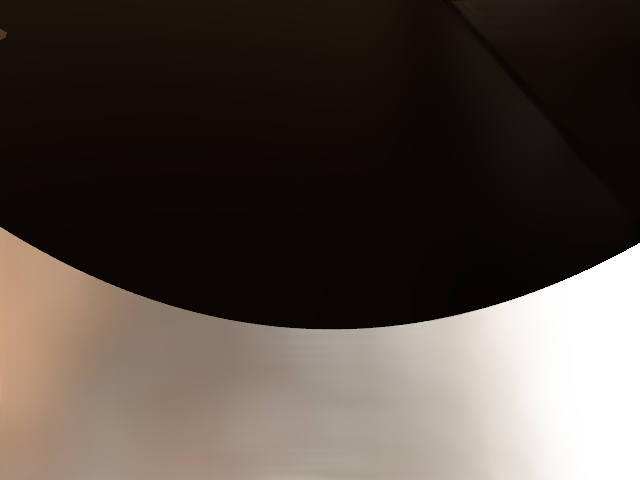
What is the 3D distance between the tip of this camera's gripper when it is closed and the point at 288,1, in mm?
118

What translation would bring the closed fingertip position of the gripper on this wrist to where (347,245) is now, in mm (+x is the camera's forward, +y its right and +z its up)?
(-107, 4, 21)

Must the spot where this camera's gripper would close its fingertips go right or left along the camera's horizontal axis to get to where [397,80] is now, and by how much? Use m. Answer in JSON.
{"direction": "right", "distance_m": 0.022}

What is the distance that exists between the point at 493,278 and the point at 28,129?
8.3 cm

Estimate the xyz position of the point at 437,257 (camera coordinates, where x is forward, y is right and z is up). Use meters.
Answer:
(0.070, 0.018, -0.003)

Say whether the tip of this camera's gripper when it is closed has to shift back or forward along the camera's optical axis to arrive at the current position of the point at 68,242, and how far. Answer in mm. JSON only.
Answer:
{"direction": "back", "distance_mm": 114}

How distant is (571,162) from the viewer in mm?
102

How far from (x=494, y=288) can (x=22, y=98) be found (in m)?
0.094

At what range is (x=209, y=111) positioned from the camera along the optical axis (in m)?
0.098

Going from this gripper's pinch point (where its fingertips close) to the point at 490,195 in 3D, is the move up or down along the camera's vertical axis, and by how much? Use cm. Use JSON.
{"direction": "up", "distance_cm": 3.0}

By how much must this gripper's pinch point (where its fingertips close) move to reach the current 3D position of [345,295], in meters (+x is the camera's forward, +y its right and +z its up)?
(-0.115, 0.003, 0.014)

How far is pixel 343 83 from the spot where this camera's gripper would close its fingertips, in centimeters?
8.3

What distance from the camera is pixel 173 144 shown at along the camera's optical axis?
0.085m

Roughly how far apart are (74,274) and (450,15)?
0.733 feet

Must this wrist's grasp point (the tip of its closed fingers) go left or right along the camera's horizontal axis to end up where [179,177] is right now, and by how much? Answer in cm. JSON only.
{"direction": "left", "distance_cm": 2.3}

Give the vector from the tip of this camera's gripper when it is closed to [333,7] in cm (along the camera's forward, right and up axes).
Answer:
(1.1, 0.6, 11.5)

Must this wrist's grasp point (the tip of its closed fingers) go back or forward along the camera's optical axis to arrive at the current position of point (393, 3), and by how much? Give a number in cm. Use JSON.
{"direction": "forward", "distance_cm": 3.3}

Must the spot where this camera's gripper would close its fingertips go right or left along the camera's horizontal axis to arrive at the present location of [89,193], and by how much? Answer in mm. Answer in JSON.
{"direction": "left", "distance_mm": 35}

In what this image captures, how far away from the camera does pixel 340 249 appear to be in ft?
0.223
